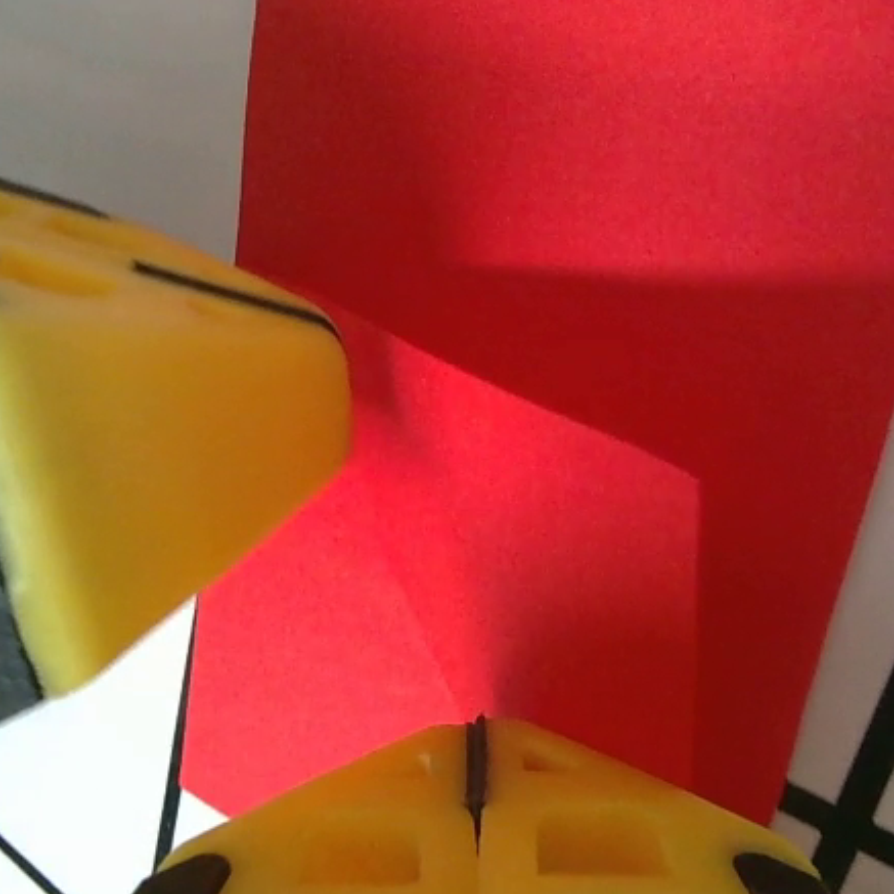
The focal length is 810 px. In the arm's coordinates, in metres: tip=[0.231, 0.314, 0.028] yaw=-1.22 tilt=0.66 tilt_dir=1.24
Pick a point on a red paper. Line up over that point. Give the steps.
Red paper: pixel (649, 201)
Going straight down, the gripper lands at: (542, 719)
Offset right in the picture ≈ 0.015 m
Offset up in the picture ≈ 0.065 m
Picture right, in the arm's axes = (cos(yaw), sin(yaw)) = (cos(-1.22), sin(-1.22)) = (0.344, -0.939)
Picture up, in the arm's axes = (-sin(yaw), cos(yaw)) = (0.939, 0.344)
Move = offset right × picture right + offset up × picture up = 0.015 × (0.344, -0.939) + 0.065 × (0.939, 0.344) = (0.066, 0.008) m
Goal = tip + move = (0.231, 0.314) + (0.066, 0.008) = (0.297, 0.322) m
Distance to move = √(0.066² + 0.008²) = 0.066 m
Lined up before the move (within 0.02 m)? 0.066 ≥ 0.02, so no
